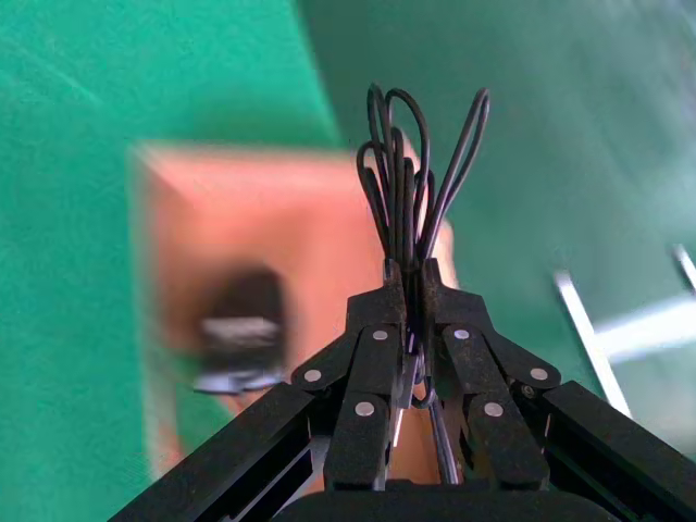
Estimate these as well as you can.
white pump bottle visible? No.
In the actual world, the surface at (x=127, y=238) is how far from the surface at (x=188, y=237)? Approx. 36mm.
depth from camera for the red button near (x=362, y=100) No red button visible.
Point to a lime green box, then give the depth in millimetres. Not in view.
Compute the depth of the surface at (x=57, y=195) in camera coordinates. Approx. 301mm.
